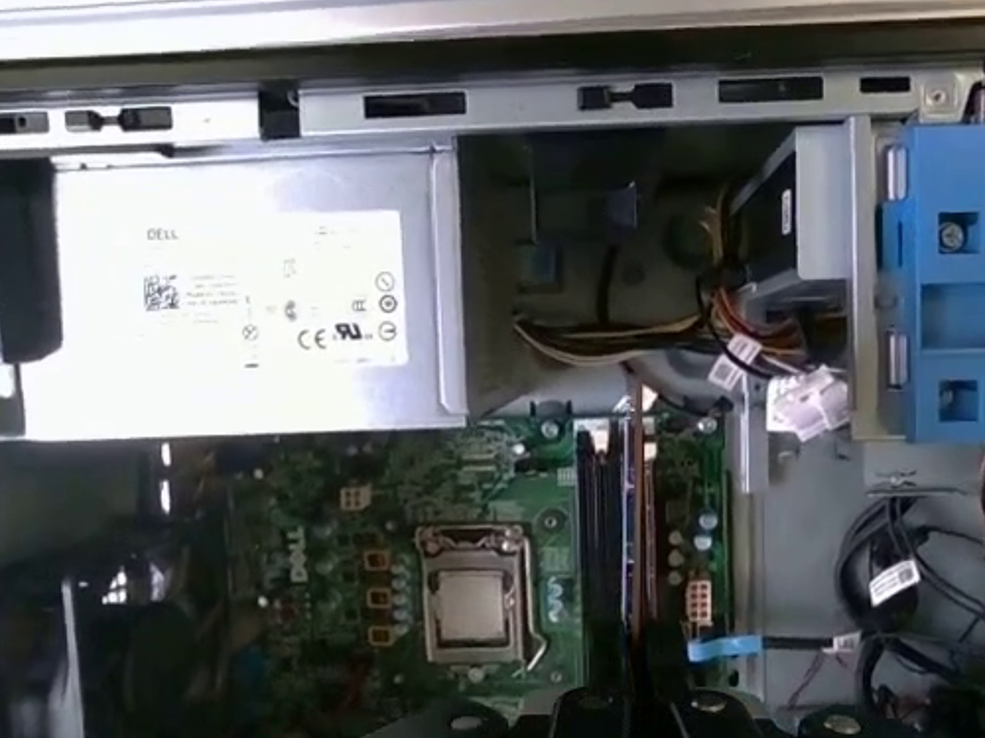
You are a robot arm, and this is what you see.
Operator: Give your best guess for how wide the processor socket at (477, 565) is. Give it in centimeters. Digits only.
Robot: 5
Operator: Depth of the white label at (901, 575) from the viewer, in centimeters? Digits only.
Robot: 33
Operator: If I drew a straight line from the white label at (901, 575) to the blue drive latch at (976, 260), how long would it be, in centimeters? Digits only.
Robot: 18
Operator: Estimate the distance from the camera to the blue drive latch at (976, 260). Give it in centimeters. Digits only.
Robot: 20
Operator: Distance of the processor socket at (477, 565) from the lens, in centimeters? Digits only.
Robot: 36
